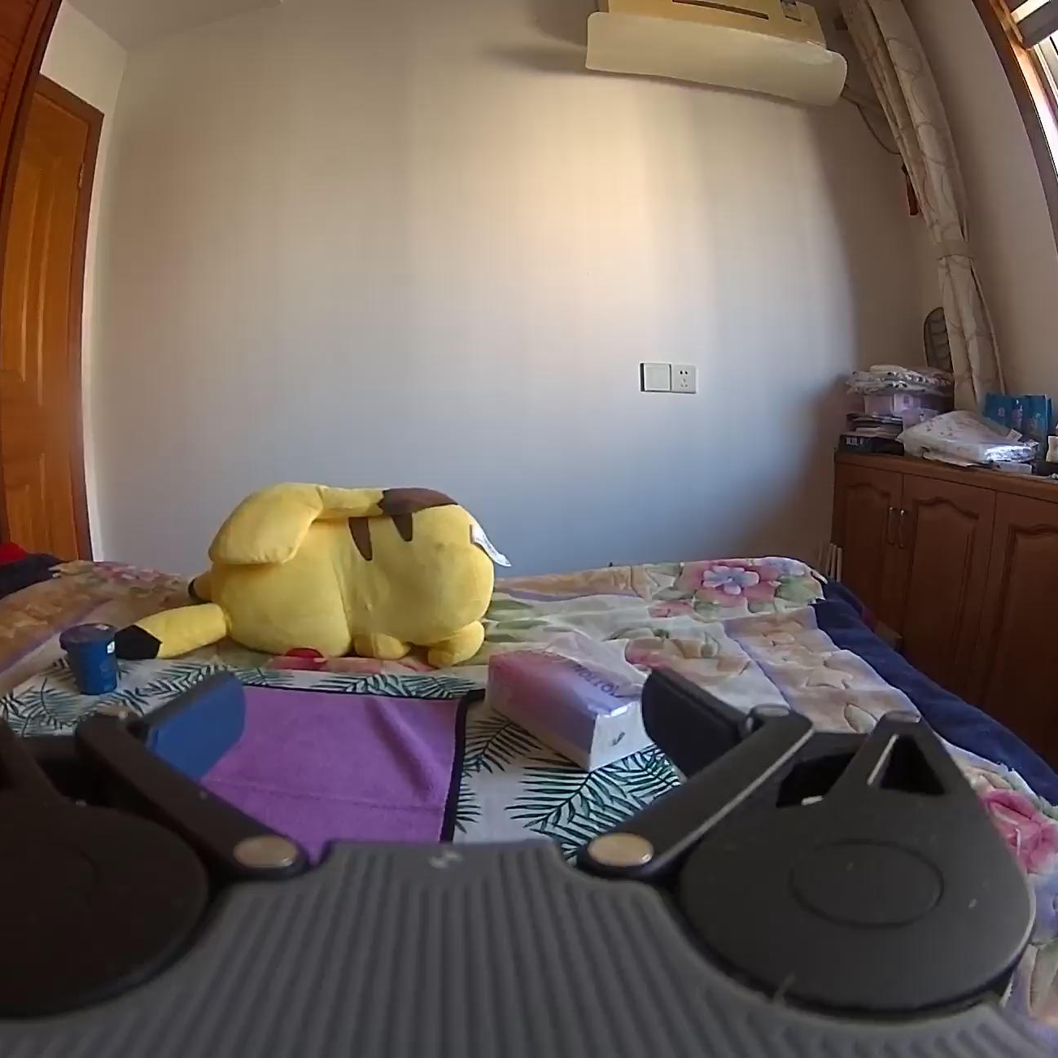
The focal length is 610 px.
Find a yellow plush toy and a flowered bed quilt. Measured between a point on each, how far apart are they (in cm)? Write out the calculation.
Yellow plush toy: pixel (328, 570), depth ≈ 75.4 cm
Flowered bed quilt: pixel (749, 630), depth ≈ 79.1 cm
Offset in the image plane ≈ 59.5 cm
Depth offset = 79.1 - 75.4 = 3.7 cm
Straight-line distance = √(offset in the image plane² + depth offset²) = √(59.5² + 3.7²) = 59.6 cm
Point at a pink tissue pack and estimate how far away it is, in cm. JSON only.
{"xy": [572, 706], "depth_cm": 46.9}
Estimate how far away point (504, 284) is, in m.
1.65
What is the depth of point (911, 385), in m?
1.27
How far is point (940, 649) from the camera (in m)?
1.06
